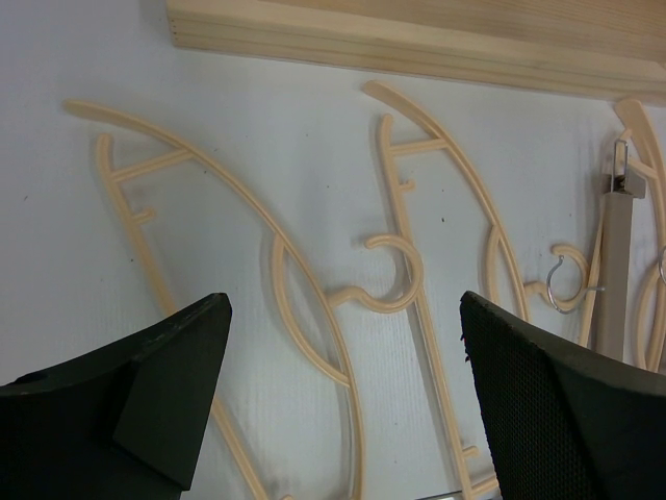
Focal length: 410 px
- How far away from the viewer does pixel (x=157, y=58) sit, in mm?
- Roughly 317 mm.
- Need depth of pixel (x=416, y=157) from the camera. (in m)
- Roughly 0.369 m.
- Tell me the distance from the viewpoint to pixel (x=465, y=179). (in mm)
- Roughly 380 mm.
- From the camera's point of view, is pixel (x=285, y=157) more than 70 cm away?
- Nope.
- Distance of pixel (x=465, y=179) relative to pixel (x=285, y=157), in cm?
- Roughly 16.9 cm.
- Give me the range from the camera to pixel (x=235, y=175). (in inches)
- Roughly 12.8 in.
